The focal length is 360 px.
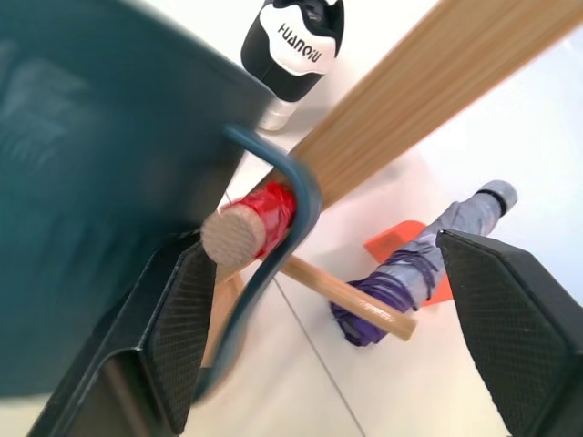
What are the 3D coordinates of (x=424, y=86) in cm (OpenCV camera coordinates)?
(3.5, -3.4, 9.2)

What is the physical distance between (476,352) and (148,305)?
0.07m

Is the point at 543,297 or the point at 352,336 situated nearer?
the point at 543,297

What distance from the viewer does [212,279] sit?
85 millimetres

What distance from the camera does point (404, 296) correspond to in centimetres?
31.8

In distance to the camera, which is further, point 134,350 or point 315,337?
point 315,337

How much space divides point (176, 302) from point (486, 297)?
65mm

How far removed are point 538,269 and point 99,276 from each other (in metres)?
0.10

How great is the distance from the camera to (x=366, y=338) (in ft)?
0.99

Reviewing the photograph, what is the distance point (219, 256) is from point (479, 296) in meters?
0.06

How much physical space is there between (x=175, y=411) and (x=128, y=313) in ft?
0.07

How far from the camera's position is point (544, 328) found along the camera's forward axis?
2.40 inches

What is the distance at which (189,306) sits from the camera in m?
0.07

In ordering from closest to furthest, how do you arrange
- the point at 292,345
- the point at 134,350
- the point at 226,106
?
the point at 134,350 < the point at 226,106 < the point at 292,345

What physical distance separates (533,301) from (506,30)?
6.0 cm

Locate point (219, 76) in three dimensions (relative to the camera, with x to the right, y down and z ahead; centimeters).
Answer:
(-1.4, -3.0, 7.6)

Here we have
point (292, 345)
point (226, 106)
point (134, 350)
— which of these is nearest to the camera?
point (134, 350)

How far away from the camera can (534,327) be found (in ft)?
0.21

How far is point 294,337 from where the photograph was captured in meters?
0.32

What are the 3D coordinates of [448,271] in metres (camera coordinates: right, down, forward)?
(0.044, 0.015, 0.097)

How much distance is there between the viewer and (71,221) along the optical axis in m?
0.07

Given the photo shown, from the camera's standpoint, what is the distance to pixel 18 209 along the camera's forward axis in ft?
0.23

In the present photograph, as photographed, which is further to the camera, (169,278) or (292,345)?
(292,345)
